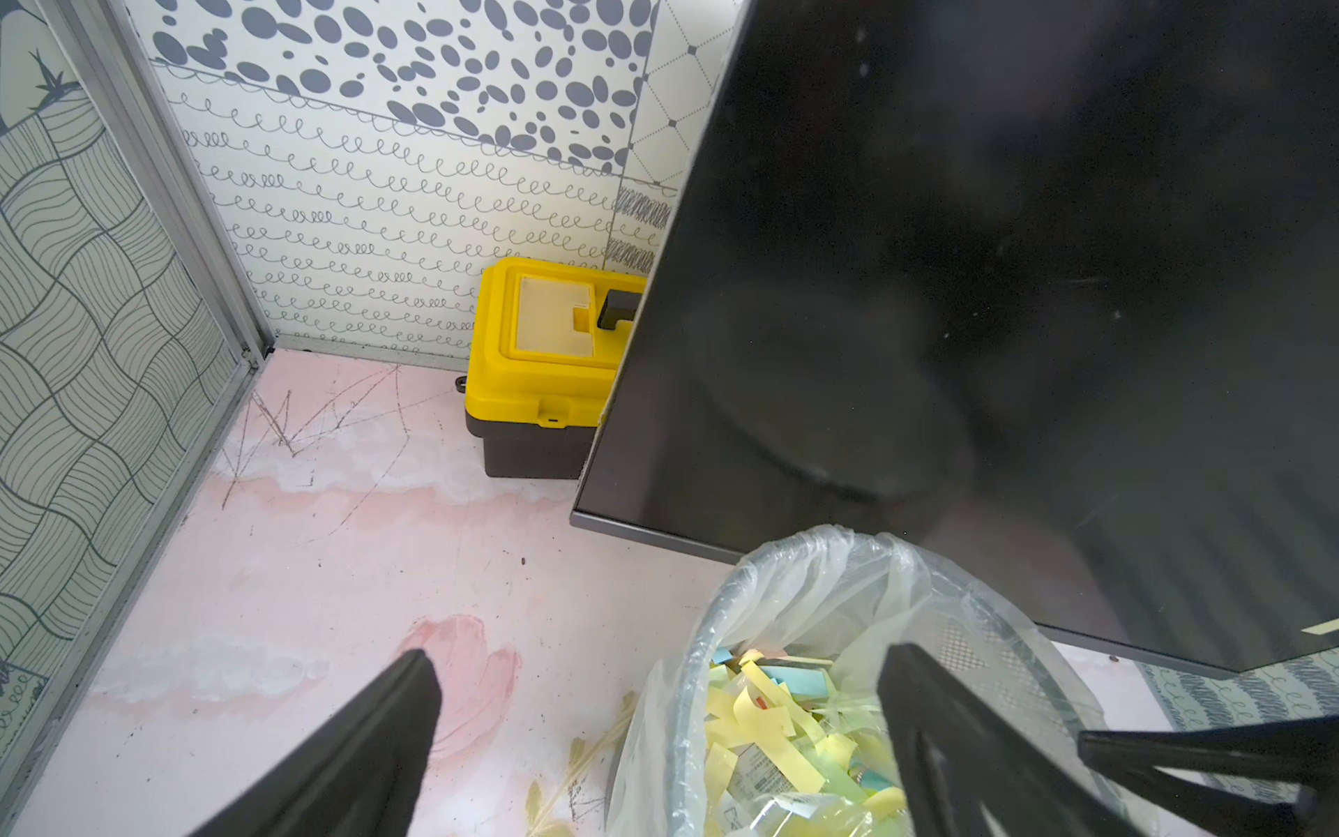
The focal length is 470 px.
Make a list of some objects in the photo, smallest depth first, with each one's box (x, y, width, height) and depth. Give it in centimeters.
- black flat screen: [574, 0, 765, 671]; 18.3 cm
- trash bin with liner: [607, 525, 544, 312]; 29.8 cm
- yellow paper scrap: [863, 787, 44, 33]; 31.0 cm
- yellow paper scrap: [704, 743, 34, 66]; 31.6 cm
- yellow paper scrap: [705, 718, 47, 31]; 33.5 cm
- yellow paper scrap: [734, 693, 92, 101]; 33.7 cm
- yellow paper scrap: [815, 734, 42, 37]; 34.4 cm
- yellow paper scrap: [706, 688, 28, 32]; 35.0 cm
- yellow paper scrap: [741, 662, 84, 82]; 36.3 cm
- yellow toolbox: [465, 257, 181, 221]; 42.8 cm

